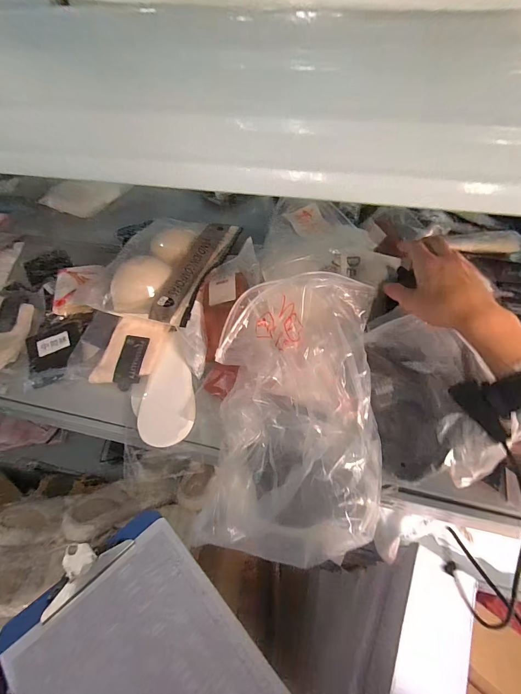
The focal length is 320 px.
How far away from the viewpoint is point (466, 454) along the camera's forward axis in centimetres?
35.5

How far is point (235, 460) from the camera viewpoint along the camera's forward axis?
405 millimetres

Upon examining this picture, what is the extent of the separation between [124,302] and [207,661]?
0.498 m

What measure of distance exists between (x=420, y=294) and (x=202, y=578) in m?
0.457

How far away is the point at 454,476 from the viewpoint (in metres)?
0.383

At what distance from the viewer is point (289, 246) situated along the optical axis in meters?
0.564

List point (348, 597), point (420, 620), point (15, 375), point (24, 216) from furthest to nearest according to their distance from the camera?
point (24, 216) → point (348, 597) → point (420, 620) → point (15, 375)

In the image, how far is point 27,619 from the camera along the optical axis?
375 mm

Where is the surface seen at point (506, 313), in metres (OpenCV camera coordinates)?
(0.254, -0.034, 0.329)

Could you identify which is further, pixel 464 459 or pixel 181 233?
pixel 181 233

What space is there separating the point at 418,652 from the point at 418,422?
1.572ft

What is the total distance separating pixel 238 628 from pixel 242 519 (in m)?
0.151

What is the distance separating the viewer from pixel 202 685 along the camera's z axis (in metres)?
0.352

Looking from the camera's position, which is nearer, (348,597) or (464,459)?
(464,459)

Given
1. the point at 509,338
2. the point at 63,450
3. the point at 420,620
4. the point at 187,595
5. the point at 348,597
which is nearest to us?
the point at 509,338

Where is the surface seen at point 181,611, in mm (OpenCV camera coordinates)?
(-98, 326, 391)

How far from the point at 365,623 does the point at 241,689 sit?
425mm

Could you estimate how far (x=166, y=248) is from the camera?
0.619 metres

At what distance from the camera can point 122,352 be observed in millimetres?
506

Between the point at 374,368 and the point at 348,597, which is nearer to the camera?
the point at 374,368

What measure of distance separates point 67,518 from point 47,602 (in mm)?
328

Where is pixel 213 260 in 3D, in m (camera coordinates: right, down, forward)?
(-0.092, -0.169, 0.618)

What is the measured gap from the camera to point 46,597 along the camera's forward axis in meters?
0.388
